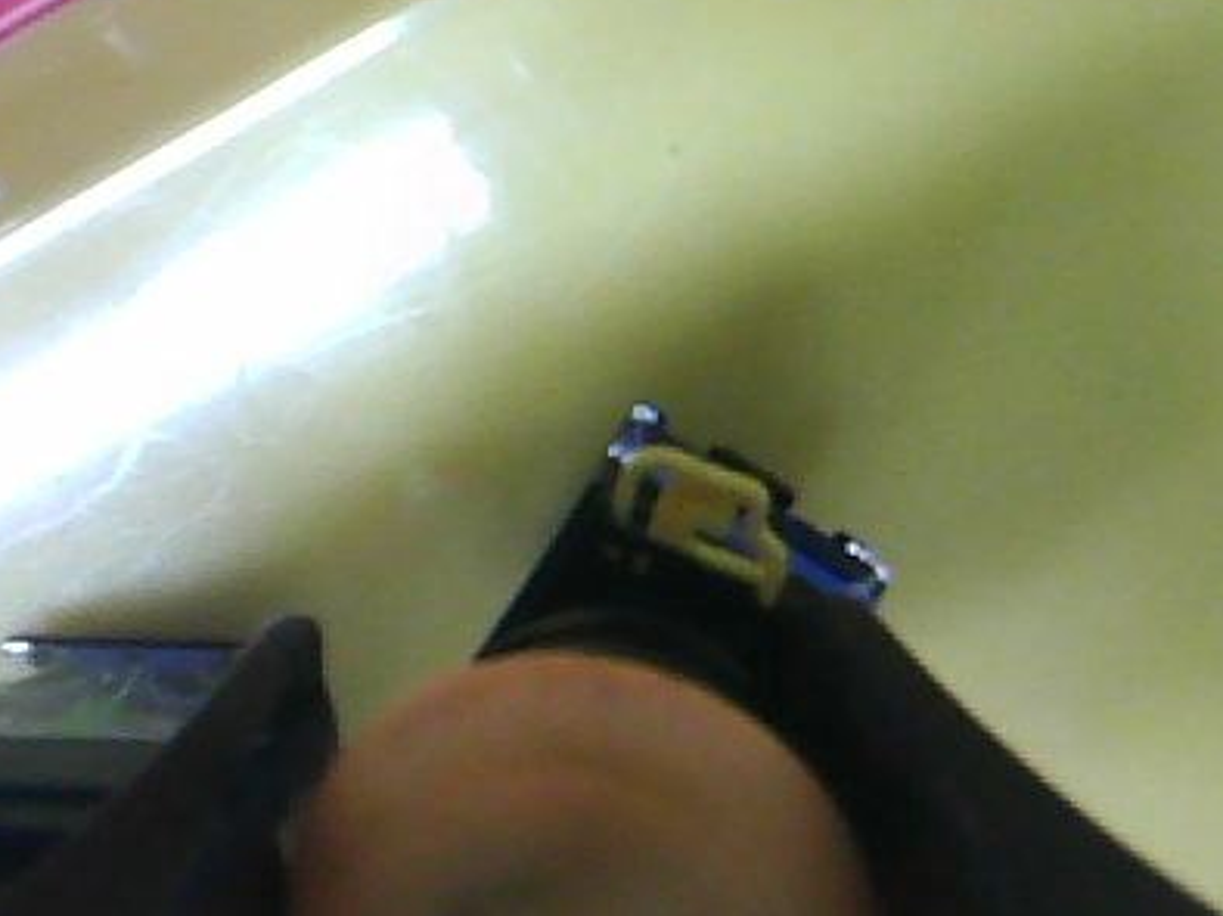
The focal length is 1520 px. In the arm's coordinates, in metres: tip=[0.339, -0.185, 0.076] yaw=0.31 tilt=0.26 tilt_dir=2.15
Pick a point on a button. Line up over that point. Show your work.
Button: at (591, 877)
Going straight down, the gripper lands at: (587, 734)
Gap right in the picture ≈ 0.002 m
Gap up in the picture ≈ 0.006 m (measured parallel to the ground, though from here the point appears below the landing spot)
Picture right, in the arm's axes = (cos(yaw), sin(yaw)) = (cos(0.31), sin(0.31)) = (0.952, 0.305)
Picture up, in the arm's axes = (-sin(yaw), cos(yaw)) = (-0.305, 0.952)
Move = gap right × picture right + gap up × picture up = 0.002 × (0.952, 0.305) + 0.006 × (-0.305, 0.952) = (0.000, 0.006) m
Goal = tip + move = (0.339, -0.185) + (0.000, 0.006) = (0.339, -0.179) m
Distance to move = √(0.000² + 0.006²) = 0.006 m
Lined up to begin with (within 0.02 m)? 0.006 < 0.02, so yes
